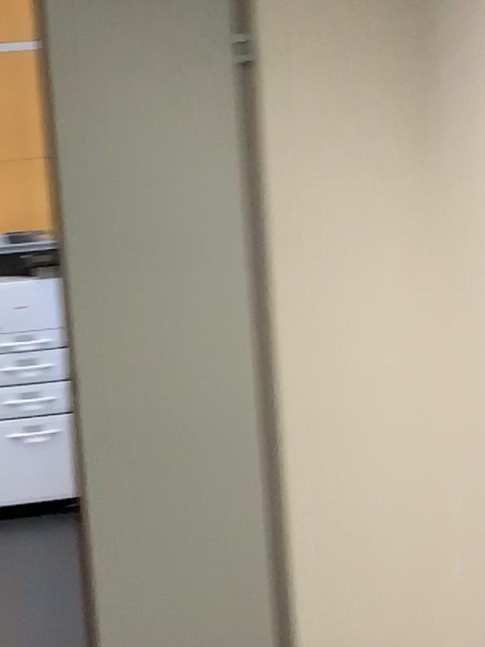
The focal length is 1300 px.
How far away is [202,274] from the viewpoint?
9.66 ft

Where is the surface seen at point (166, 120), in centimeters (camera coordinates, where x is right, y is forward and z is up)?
(-17, 289, 45)

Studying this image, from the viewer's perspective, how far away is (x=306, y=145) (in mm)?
2976

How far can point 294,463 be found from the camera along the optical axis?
10.0ft

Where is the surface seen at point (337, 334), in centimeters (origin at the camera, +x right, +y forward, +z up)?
(22, 304, -3)

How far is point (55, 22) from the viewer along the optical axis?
9.22 ft

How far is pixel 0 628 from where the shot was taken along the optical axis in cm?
438

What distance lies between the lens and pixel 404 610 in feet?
10.3

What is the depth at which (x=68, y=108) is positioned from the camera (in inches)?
112

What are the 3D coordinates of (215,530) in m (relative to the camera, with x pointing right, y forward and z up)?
(-0.07, 3.02, -0.48)

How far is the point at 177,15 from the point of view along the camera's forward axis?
2866 mm

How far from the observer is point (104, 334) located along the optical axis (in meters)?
2.91
